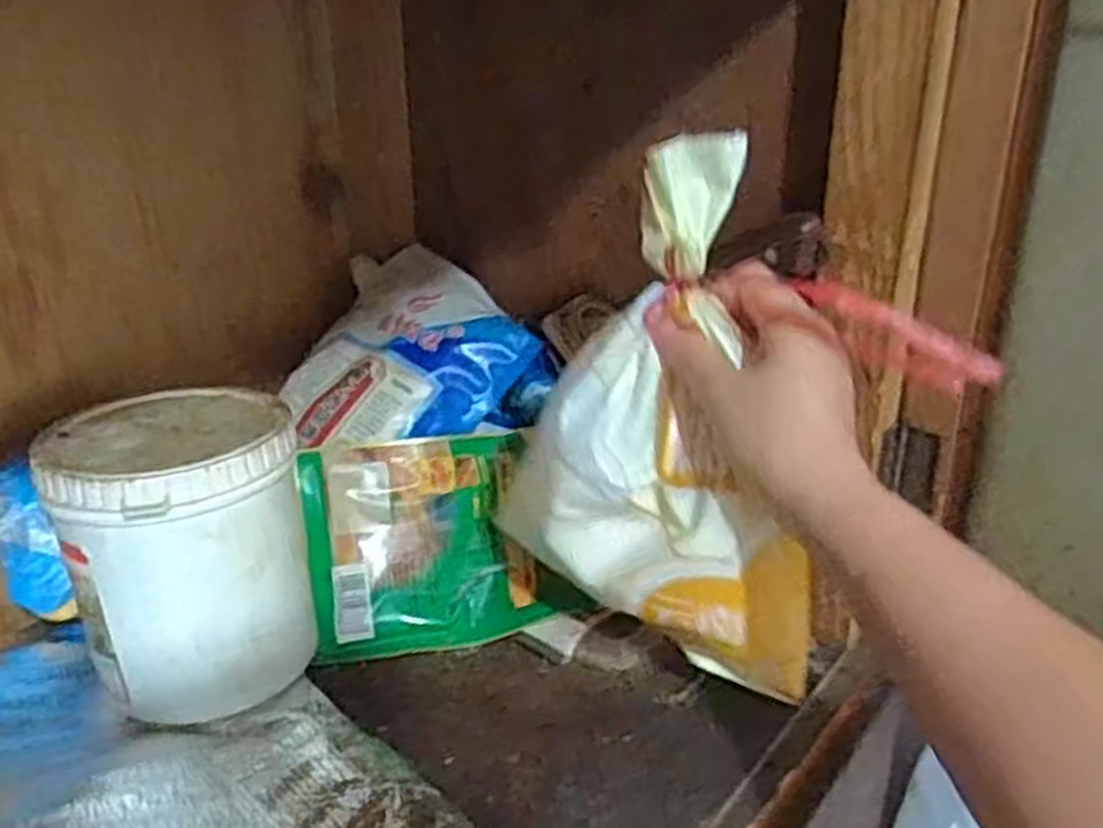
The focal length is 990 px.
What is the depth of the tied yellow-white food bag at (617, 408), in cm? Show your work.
Edges: (681, 134), (764, 696)
Actual size ≈ 24.7 cm
Size in the image = sqrt((764 - 681)^2 + (696 - 134)^2) = 568 px
Distance = focal length * actual size / size in the image = 990 * 24.7 / 568 = 43.1 cm
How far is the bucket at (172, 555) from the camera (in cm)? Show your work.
Edges: (172, 389), (172, 725)
Actual size ≈ 16.4 cm
Size in the image = 725 - 389 = 336 px
Distance = focal length * actual size / size in the image = 990 * 16.4 / 336 = 48.3 cm
